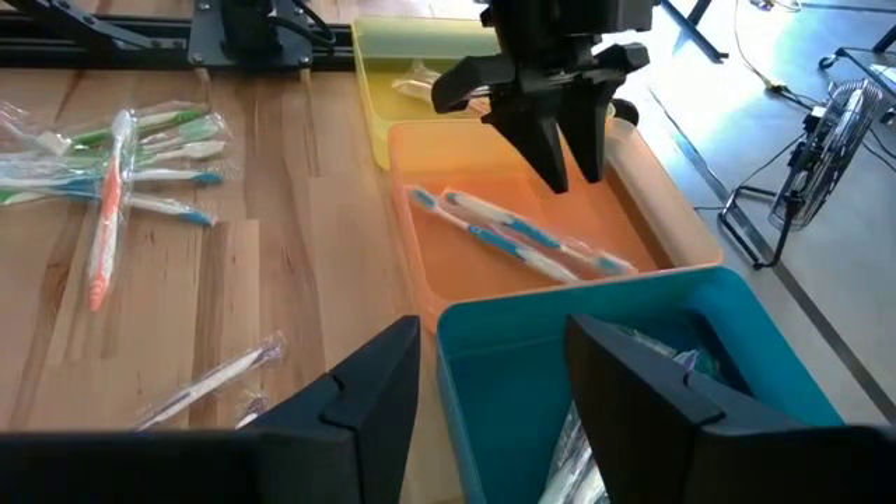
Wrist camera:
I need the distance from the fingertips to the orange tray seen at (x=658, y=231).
The gap is 380 millimetres.

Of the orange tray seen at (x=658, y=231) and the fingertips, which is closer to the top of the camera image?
The orange tray seen at (x=658, y=231) is closer to the top edge than the fingertips.

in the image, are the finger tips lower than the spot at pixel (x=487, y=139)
Yes.

